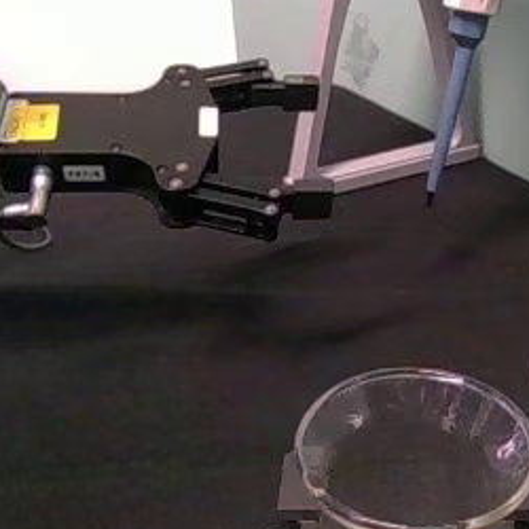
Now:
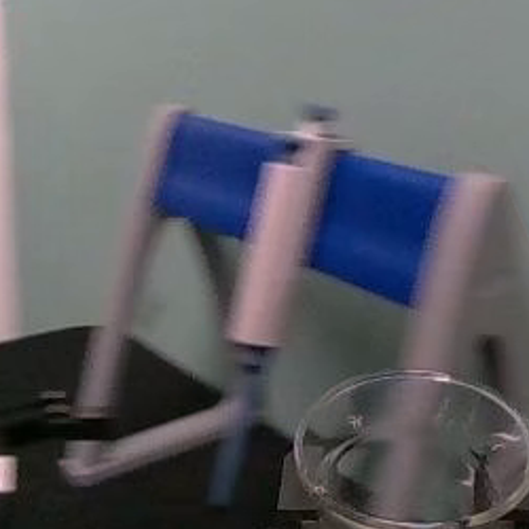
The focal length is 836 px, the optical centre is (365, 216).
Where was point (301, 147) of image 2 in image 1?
out of view
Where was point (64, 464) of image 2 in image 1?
[282, 183]
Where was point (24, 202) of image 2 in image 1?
out of view
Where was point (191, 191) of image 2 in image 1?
out of view
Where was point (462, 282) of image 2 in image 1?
out of view
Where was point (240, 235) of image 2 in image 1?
out of view
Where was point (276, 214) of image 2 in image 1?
out of view
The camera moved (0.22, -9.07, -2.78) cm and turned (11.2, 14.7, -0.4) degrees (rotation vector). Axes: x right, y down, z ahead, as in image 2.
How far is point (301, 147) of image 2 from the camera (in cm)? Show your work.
Same point in image 1: out of view, so can't triangulate
Depth by eye ≈ 45.3 cm
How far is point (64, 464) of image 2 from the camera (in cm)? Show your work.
Same point in image 1: (282, 183)
Lens distortion: small
Without the rotation = (282, 183) rotated by (-11.2, -14.7, 0.4) degrees = (51, 350)
Shift in y = 350 - 464 = -114 px
Pixels from centre = 350 - 216 = 134 px
Depth = (focal length · move down - pixels from centre · move ahead) / shift = (836 · (-9.07) - 134 · (-2.78)) / (-114) = (-7582.52 - (-372.52)) / (-114) = -7210 / (-114) = 63.2 cm
